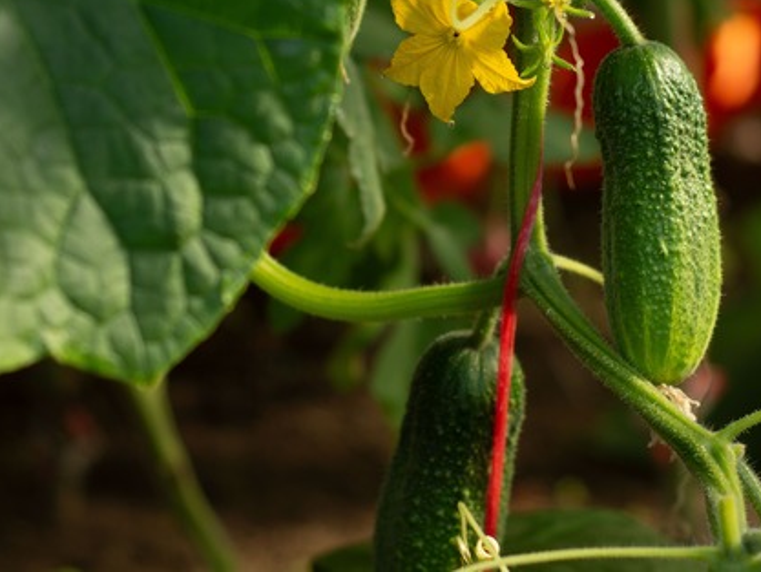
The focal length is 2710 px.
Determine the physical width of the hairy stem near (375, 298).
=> 0.3 inches
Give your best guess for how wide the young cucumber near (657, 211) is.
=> 1.2 inches
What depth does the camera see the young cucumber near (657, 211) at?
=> 29.0 inches
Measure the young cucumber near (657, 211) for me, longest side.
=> 3.6 inches
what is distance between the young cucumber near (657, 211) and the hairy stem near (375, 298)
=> 3.5 inches
